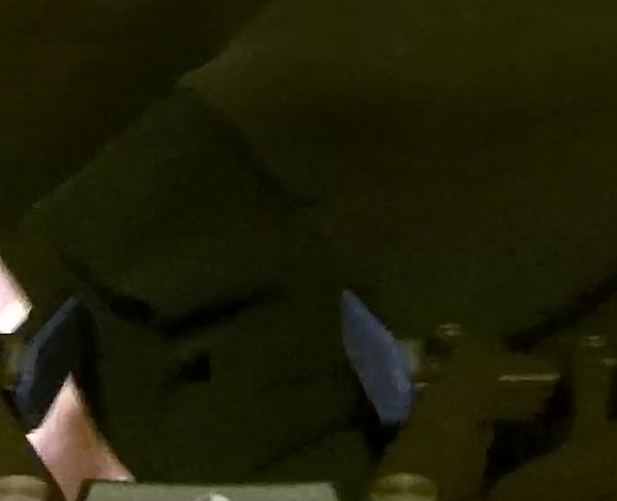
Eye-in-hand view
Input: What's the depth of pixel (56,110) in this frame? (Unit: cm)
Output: About 16.2 cm.
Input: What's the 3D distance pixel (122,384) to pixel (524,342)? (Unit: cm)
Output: About 9.7 cm.
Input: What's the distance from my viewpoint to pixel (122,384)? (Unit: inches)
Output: About 5.8 in.
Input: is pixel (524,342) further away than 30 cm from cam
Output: No.
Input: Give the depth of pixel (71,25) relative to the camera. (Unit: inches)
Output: About 6.5 in.
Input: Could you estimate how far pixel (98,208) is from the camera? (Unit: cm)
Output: About 15.1 cm.
